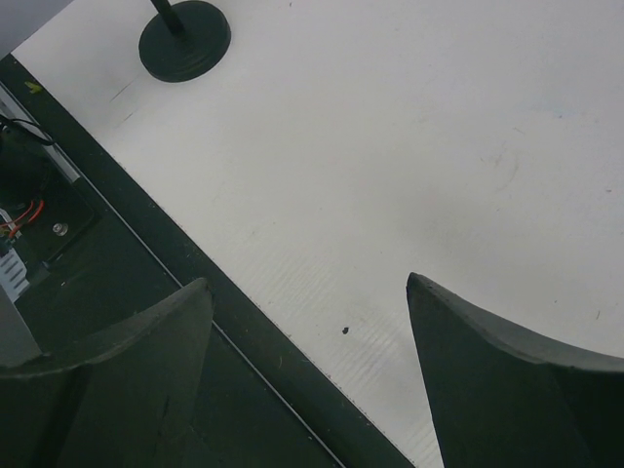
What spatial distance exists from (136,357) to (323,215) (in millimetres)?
264

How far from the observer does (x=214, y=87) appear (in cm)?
42.3

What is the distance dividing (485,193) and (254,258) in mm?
205

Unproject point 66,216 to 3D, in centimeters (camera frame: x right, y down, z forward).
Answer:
(-25.2, -2.3, 38.6)

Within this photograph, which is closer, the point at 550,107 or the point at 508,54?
the point at 550,107

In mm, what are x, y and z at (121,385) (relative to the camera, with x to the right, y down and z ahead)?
(-40, 31, 79)

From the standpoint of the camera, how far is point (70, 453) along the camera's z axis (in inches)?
2.59

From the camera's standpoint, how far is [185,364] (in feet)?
0.39

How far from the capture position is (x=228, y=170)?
0.38 metres

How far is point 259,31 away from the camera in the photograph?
1.448 feet

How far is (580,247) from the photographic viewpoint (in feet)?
0.95

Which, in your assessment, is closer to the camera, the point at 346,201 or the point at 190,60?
the point at 346,201

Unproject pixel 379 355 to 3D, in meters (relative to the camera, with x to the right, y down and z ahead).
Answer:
(0.051, 0.088, 0.289)

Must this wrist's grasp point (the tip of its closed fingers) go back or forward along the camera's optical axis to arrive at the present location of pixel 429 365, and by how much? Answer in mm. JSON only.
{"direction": "back", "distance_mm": 27}

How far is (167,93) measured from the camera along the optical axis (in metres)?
0.43

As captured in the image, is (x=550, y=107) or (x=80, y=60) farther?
(x=80, y=60)

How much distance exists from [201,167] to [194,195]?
3.2 cm

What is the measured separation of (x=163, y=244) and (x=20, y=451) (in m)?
0.33

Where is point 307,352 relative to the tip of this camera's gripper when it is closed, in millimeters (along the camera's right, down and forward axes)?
(-3, 72, 151)

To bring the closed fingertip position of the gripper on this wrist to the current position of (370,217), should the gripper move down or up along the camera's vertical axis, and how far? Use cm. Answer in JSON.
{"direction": "up", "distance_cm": 3.6}

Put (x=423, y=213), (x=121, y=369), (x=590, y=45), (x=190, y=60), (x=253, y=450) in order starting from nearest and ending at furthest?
(x=121, y=369) → (x=253, y=450) → (x=423, y=213) → (x=590, y=45) → (x=190, y=60)

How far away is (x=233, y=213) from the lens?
0.36m

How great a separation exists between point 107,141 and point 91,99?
2.98 inches

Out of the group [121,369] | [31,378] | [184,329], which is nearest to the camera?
[31,378]

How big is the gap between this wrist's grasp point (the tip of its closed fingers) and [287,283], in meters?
0.18

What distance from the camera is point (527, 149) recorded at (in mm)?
326

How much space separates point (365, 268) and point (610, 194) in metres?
0.20
